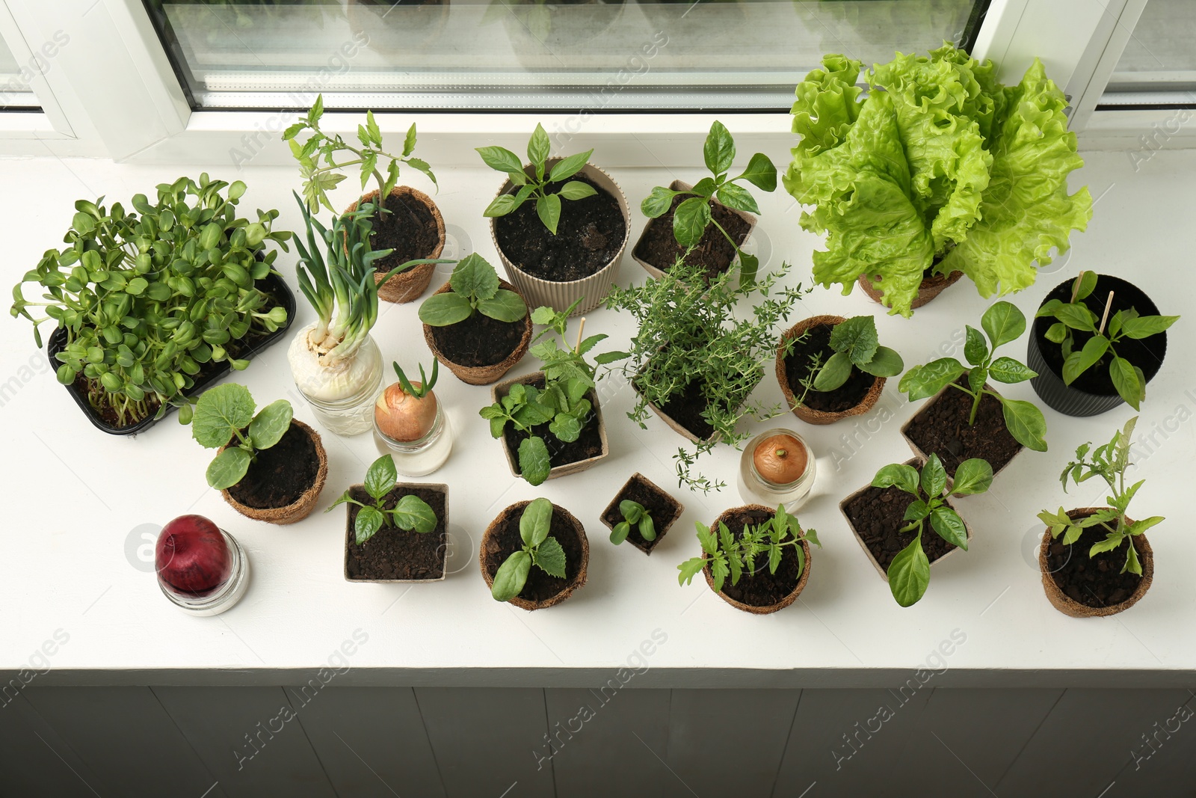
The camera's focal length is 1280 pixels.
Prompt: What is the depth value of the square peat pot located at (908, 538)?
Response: 36.4 inches

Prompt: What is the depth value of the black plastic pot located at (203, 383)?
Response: 37.8 inches

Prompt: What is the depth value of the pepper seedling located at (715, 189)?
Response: 36.8 inches

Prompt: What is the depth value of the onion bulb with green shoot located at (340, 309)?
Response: 35.8 inches

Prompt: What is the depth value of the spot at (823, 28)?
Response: 39.6 inches

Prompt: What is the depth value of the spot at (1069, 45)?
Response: 36.9 inches

